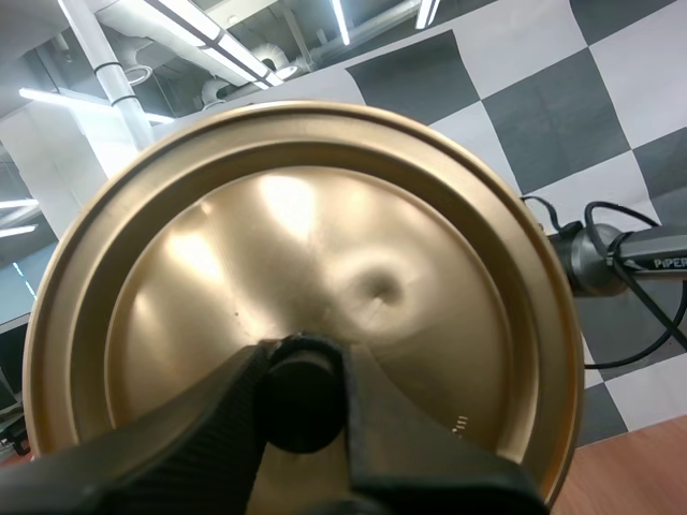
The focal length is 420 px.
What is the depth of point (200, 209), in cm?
15.1
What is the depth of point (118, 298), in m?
0.149
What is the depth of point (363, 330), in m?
0.146
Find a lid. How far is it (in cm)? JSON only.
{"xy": [337, 220], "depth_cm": 15.0}
